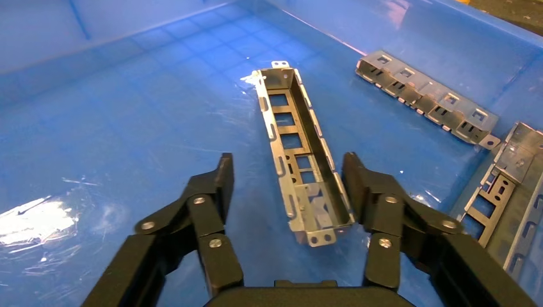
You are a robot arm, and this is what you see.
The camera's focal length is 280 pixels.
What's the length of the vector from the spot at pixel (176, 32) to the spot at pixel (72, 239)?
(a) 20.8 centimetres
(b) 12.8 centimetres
(a)
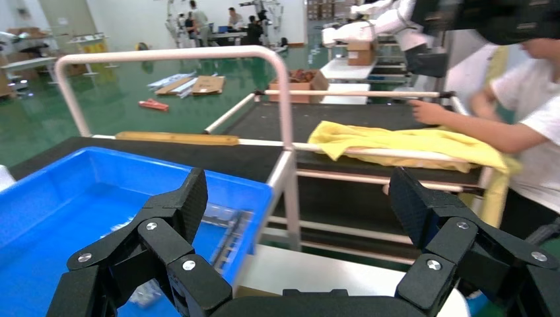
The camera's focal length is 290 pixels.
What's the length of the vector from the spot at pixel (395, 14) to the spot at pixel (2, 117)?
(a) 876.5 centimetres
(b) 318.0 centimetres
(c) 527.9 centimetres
(c)
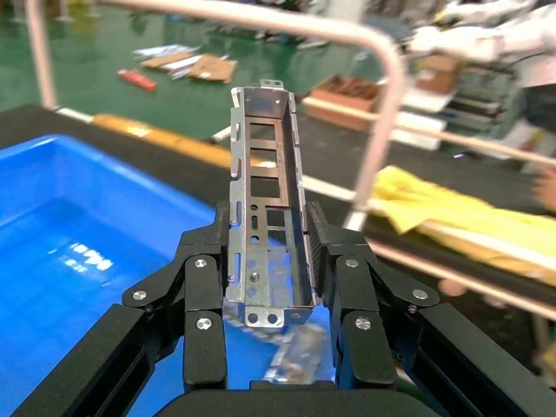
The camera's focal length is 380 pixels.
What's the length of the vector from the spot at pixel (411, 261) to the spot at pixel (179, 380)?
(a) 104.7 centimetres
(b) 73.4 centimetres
(b)
